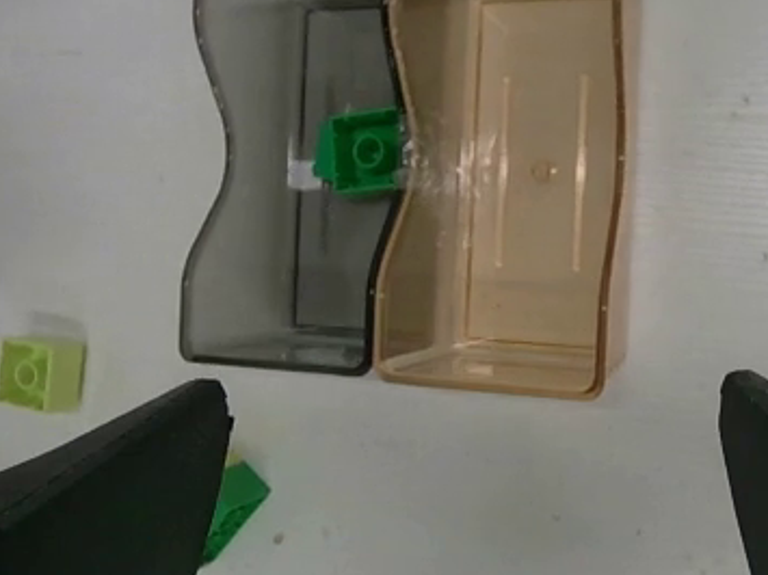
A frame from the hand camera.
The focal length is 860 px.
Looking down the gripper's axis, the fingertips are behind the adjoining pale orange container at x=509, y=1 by 0.228 meters.
